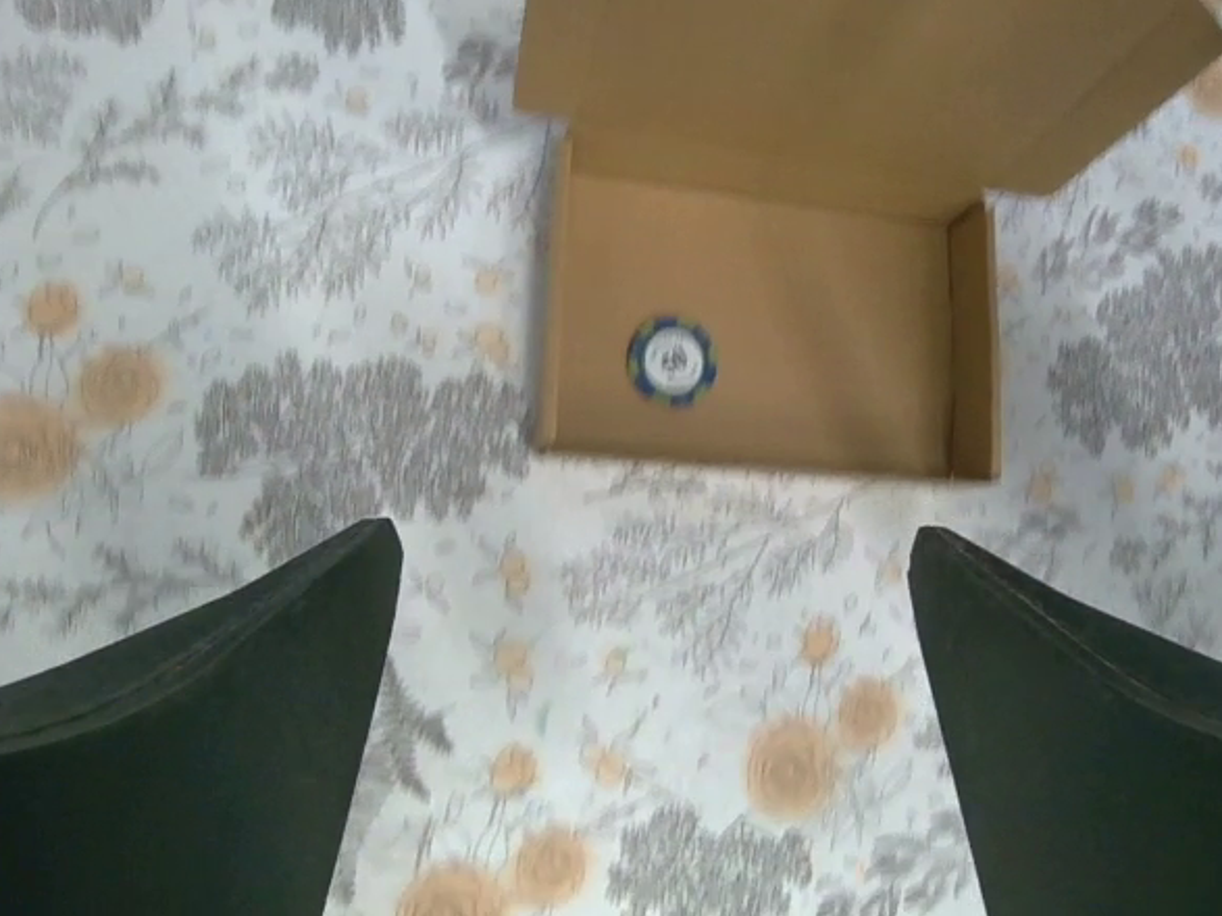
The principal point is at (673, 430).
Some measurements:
(1) Relative to the camera, what is the 3D location of the blue poker chip? Give three values in cm along the axes x right, y down, z forward.
Solution: -0.1, -3.2, 39.5
